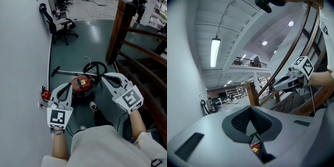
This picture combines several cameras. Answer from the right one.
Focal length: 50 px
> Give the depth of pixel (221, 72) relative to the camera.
Around 2.62m.
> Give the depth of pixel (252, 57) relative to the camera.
Around 6.12m.
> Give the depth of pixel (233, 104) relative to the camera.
Around 4.99m.
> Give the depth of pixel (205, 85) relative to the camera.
Around 2.59m.
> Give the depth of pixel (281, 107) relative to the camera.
Around 1.40m.
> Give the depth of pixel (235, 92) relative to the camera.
Around 6.05m.
